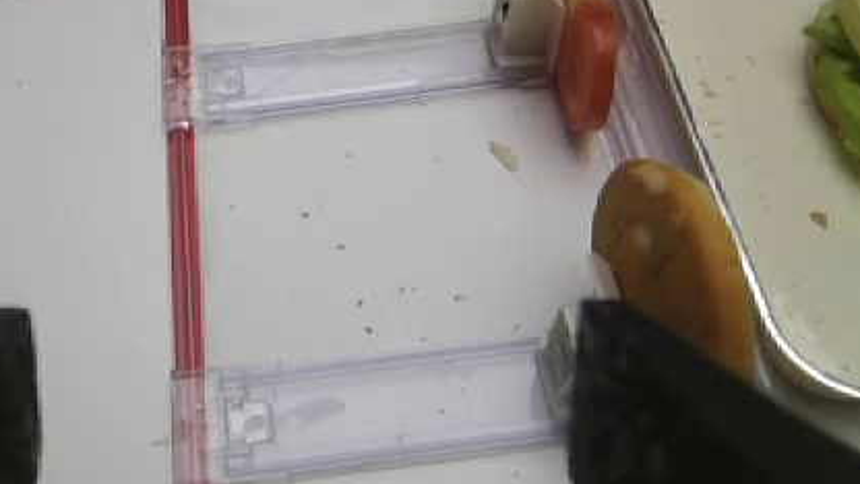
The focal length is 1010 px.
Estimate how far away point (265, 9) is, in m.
0.431
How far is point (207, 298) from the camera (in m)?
0.359
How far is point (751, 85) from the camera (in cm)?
39.0
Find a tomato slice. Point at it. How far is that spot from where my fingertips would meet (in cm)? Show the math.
Where the fingertips would meet: at (306, 373), depth: about 12.1 cm
Tomato slice: at (588, 54), depth: about 34.6 cm
Forward = object depth - fingertip depth = 34.6 - 12.1 = 22.5 cm
Right of the fingertips: about 9.8 cm
Down from the fingertips: about -5.7 cm
Straight-line distance = sqrt(forward^2 + right^2 + down^2) = sqrt(22.5^2 + 9.8^2 + (-5.7)^2) = 25.2 cm
